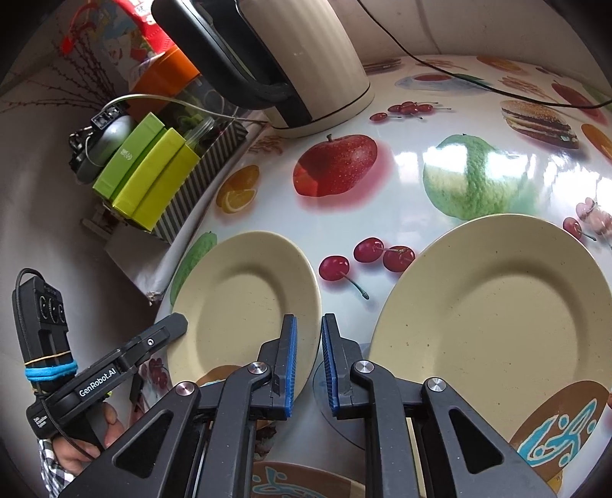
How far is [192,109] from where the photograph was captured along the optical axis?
334 mm

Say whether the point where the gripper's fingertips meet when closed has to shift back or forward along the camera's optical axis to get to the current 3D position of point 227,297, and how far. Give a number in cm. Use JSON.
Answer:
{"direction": "forward", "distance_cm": 5.0}

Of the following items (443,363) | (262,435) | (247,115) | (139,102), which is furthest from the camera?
(247,115)

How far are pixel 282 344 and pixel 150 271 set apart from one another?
30.9 centimetres

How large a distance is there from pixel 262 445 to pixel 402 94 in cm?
36.1

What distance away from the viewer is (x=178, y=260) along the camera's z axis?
0.298 meters

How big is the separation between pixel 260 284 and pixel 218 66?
0.174m

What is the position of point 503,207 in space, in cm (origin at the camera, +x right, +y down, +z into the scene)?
(12.8, -3.4, 10.9)

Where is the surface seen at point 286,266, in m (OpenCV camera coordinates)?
(-0.012, 0.004, 0.151)

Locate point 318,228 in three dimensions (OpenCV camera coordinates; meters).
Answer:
(0.009, -0.024, 0.174)

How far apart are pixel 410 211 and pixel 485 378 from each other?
11.2 cm

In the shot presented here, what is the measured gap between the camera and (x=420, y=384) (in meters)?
0.070

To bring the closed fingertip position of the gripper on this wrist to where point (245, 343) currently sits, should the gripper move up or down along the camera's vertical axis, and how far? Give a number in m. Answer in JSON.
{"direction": "down", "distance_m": 0.022}

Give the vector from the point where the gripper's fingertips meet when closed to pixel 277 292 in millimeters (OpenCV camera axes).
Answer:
(-20, -16, 25)

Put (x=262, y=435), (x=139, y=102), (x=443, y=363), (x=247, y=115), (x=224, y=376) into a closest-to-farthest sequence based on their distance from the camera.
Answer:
(x=443, y=363) → (x=262, y=435) → (x=224, y=376) → (x=139, y=102) → (x=247, y=115)

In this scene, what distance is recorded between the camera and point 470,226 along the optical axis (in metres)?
0.101

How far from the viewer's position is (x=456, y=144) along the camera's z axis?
0.146m

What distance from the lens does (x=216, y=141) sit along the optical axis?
1.011 ft

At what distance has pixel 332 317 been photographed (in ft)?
0.376

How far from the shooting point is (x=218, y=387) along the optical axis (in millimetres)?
71

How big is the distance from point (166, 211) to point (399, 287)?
0.994 ft

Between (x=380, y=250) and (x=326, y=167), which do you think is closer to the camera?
(x=380, y=250)

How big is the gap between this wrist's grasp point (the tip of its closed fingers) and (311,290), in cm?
2.0

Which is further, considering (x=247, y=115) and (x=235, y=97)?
(x=247, y=115)

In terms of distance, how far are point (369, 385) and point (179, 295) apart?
18.6 centimetres

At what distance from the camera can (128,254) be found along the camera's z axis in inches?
16.40

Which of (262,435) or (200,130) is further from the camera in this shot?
(200,130)
